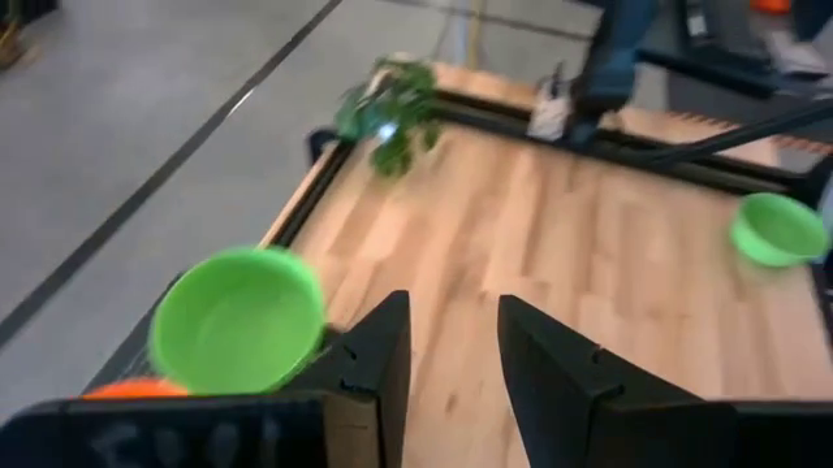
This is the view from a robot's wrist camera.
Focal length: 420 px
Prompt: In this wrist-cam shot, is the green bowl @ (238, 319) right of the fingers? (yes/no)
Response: no

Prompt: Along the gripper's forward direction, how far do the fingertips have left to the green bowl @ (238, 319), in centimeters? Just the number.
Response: 21.0

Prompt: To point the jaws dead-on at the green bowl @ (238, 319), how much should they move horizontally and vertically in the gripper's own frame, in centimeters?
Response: left by 16.3 and down by 12.9

